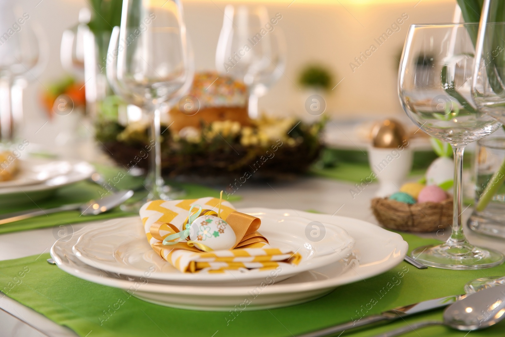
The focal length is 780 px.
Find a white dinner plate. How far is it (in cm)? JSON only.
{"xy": [265, 296], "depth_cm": 49.7}
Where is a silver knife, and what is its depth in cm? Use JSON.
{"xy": [388, 315], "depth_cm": 49.5}
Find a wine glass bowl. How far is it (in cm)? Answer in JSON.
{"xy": [445, 84], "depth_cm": 58.4}
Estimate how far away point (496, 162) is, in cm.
73.6
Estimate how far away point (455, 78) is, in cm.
58.3
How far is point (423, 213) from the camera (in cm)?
70.2
